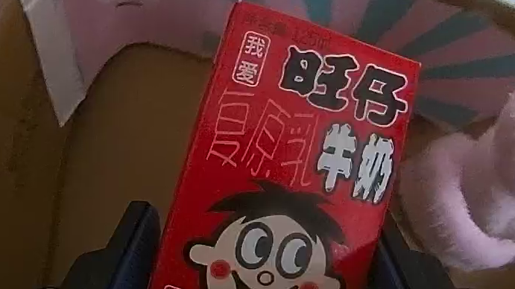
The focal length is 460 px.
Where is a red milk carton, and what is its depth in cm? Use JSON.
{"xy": [277, 214], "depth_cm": 10.0}
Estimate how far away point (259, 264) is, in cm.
9.9
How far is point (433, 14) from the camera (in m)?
0.199
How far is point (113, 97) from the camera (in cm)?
28.4
